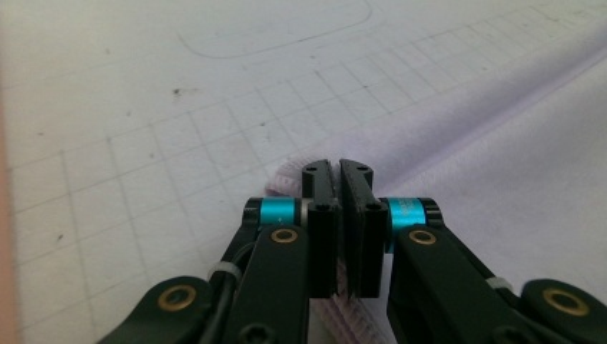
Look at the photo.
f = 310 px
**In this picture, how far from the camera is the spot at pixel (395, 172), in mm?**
146

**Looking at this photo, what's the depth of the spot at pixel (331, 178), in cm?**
10.2

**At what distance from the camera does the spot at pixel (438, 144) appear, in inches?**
6.3

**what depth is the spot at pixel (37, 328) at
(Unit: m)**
0.103

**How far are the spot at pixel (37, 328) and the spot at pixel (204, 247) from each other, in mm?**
57

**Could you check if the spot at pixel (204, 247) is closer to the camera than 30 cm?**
yes

